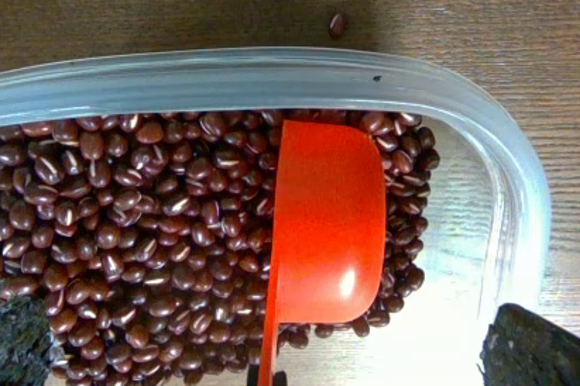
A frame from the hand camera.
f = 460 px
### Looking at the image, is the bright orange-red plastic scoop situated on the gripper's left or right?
right

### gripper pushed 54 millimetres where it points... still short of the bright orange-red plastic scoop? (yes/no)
no

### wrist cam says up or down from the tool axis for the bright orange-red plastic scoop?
up

